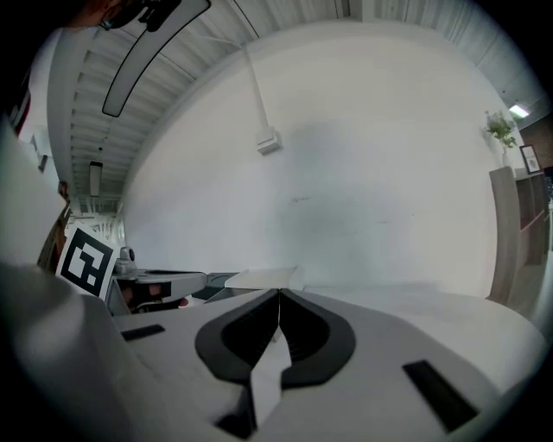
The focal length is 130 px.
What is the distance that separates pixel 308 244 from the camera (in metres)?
0.429

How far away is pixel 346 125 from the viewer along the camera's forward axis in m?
0.355

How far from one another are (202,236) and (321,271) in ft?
1.916

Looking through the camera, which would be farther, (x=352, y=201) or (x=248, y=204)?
(x=248, y=204)

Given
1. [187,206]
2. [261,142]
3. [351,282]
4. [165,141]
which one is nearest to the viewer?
[351,282]

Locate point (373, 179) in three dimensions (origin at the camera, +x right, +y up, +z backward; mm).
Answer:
(304, 137, -340)

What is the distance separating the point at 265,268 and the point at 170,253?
775 millimetres

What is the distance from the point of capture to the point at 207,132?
596 millimetres

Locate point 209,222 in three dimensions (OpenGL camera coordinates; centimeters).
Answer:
(-32.9, 0.2, -59.7)

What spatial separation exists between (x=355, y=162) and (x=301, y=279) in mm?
426

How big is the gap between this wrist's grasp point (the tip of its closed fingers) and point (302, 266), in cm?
36.2

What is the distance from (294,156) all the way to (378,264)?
462mm

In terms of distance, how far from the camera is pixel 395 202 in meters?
0.317

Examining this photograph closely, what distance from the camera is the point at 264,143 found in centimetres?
43.2

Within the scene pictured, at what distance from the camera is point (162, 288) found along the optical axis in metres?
0.113

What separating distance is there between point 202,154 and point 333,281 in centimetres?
85.8

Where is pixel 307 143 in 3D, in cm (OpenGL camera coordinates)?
(10.9, 28.0, -41.3)

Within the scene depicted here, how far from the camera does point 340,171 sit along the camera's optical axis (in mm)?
378

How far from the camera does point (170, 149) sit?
0.760 meters

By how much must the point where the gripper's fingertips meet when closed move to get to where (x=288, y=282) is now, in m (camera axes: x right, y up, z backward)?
(0.040, -0.115, -0.237)

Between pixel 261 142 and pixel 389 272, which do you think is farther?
pixel 261 142

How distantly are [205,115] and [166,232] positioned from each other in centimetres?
84.5

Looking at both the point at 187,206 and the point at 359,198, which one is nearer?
the point at 359,198

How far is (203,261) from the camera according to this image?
2.063ft

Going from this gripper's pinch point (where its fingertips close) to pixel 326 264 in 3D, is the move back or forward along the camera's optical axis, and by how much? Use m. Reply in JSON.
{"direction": "forward", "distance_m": 0.302}

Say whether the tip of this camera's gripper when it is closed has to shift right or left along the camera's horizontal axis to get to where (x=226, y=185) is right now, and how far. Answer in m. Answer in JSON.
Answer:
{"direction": "left", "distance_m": 0.216}

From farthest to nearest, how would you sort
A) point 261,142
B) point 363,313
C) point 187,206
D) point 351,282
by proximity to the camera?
point 187,206
point 261,142
point 351,282
point 363,313
